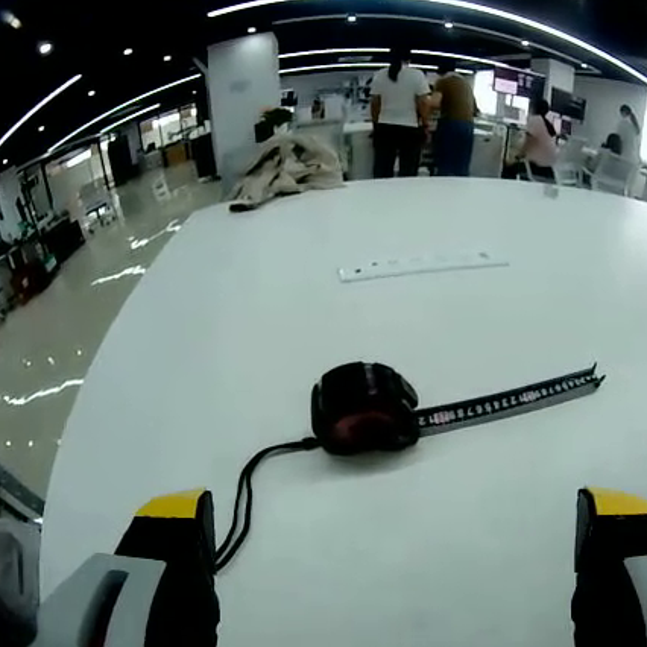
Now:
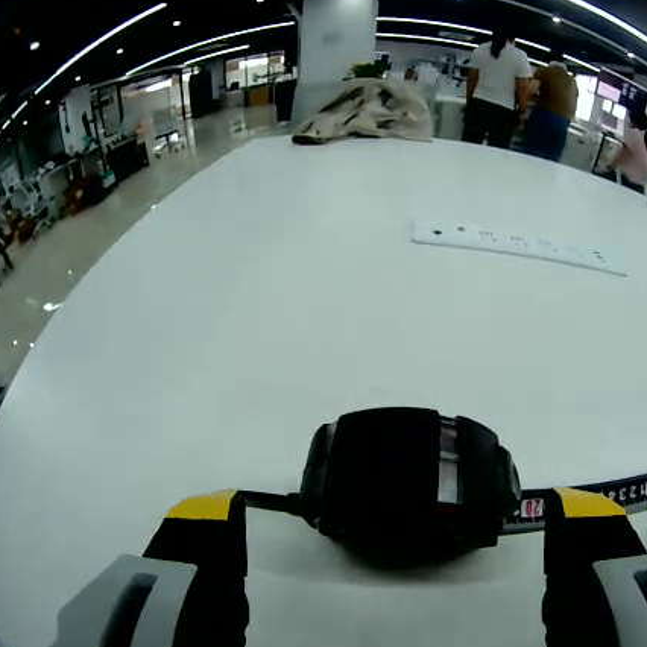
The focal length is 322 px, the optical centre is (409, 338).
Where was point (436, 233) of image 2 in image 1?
[358, 271]
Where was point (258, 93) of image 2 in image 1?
[175, 151]
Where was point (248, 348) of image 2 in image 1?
[254, 371]
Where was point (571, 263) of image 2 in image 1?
[461, 267]
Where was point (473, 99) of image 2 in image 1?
[378, 124]
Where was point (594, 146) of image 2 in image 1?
[500, 140]
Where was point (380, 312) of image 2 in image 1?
[330, 331]
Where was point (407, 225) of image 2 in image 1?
[333, 271]
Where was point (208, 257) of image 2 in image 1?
[202, 320]
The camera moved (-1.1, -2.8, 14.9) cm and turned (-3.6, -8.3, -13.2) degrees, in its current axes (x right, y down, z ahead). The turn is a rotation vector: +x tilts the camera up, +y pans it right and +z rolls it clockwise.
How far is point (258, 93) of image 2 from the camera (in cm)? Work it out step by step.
In image 1: (175, 151)
Lens distortion: too large to triangulate
Estimated depth ≈ 403.6 cm
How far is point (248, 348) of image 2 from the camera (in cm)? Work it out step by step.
In image 1: (254, 371)
Lens distortion: too large to triangulate
Estimated depth ≈ 21.9 cm
